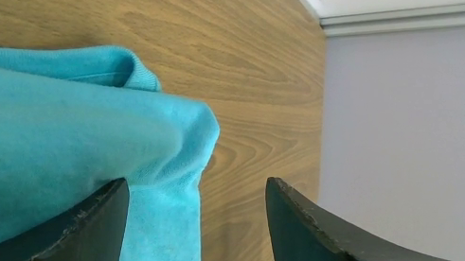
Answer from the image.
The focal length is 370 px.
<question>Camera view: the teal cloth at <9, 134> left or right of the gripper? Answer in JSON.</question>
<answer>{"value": "left"}</answer>
